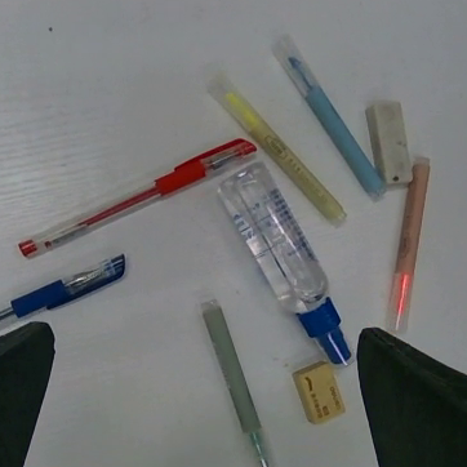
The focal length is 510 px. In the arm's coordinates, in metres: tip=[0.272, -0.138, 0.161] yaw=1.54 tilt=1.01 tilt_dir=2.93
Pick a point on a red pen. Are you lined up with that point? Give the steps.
Red pen: at (136, 199)
Where the gripper would land, going straight down: (140, 332)
Error right in the picture ≈ -0.005 m
Error up in the picture ≈ 0.075 m
Picture right, in the arm's axes = (cos(yaw), sin(yaw)) = (cos(1.54), sin(1.54)) = (0.031, 1.000)
Picture up, in the arm's axes = (-sin(yaw), cos(yaw)) = (-1.000, 0.031)
Move = error right * picture right + error up * picture up = -0.005 * (0.031, 1.000) + 0.075 * (-1.000, 0.031) = (-0.075, -0.003) m
Goal = tip + move = (0.272, -0.138) + (-0.075, -0.003) = (0.197, -0.141) m
Distance to move = sqrt((-0.075)^2 + (-0.003)^2) = 0.075 m
Lined up (within 0.02 m)? 0.075 >= 0.02, so no
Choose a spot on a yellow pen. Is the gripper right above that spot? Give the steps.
Yellow pen: at (278, 154)
Where the gripper would land, going straight down: (140, 332)
Error right in the picture ≈ 0.081 m
Error up in the picture ≈ 0.110 m
Picture right, in the arm's axes = (cos(yaw), sin(yaw)) = (cos(1.54), sin(1.54)) = (0.031, 1.000)
Picture up, in the arm's axes = (-sin(yaw), cos(yaw)) = (-1.000, 0.031)
Move = error right * picture right + error up * picture up = 0.081 * (0.031, 1.000) + 0.110 * (-1.000, 0.031) = (-0.107, 0.084) m
Goal = tip + move = (0.272, -0.138) + (-0.107, 0.084) = (0.165, -0.054) m
Distance to move = sqrt((-0.107)^2 + 0.084^2) = 0.136 m
Lined up (within 0.02 m)? 0.136 >= 0.02, so no
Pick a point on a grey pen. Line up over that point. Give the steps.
Grey pen: at (236, 392)
Where the gripper would land, going straight down: (140, 332)
Error right in the picture ≈ 0.057 m
Error up in the picture ≈ -0.035 m
Picture right, in the arm's axes = (cos(yaw), sin(yaw)) = (cos(1.54), sin(1.54)) = (0.031, 1.000)
Picture up, in the arm's axes = (-sin(yaw), cos(yaw)) = (-1.000, 0.031)
Move = error right * picture right + error up * picture up = 0.057 * (0.031, 1.000) + (-0.035) * (-1.000, 0.031) = (0.037, 0.056) m
Goal = tip + move = (0.272, -0.138) + (0.037, 0.056) = (0.309, -0.082) m
Distance to move = sqrt(0.037^2 + 0.056^2) = 0.067 m
Lined up to begin with (within 0.02 m)? 0.067 >= 0.02, so no
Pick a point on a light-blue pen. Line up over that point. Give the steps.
Light-blue pen: at (329, 115)
Where the gripper would land, going straight down: (140, 332)
Error right in the picture ≈ 0.116 m
Error up in the picture ≈ 0.139 m
Picture right, in the arm's axes = (cos(yaw), sin(yaw)) = (cos(1.54), sin(1.54)) = (0.031, 1.000)
Picture up, in the arm's axes = (-sin(yaw), cos(yaw)) = (-1.000, 0.031)
Move = error right * picture right + error up * picture up = 0.116 * (0.031, 1.000) + 0.139 * (-1.000, 0.031) = (-0.135, 0.120) m
Goal = tip + move = (0.272, -0.138) + (-0.135, 0.120) = (0.137, -0.018) m
Distance to move = sqrt((-0.135)^2 + 0.120^2) = 0.181 m
Lined up to begin with (within 0.02 m)? 0.181 >= 0.02, so no
